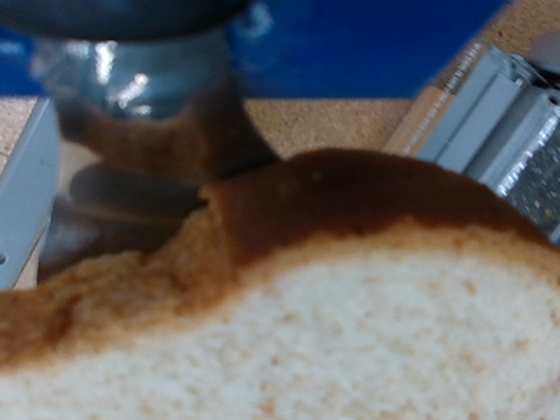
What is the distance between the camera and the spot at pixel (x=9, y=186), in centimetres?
25.5 centimetres
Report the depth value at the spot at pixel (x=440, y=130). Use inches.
10.1 inches
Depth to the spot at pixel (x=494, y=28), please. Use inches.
12.2 inches
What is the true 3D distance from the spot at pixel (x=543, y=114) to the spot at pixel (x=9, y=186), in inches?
9.8 inches
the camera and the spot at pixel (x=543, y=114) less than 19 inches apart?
Yes
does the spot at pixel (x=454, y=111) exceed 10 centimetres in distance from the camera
Yes
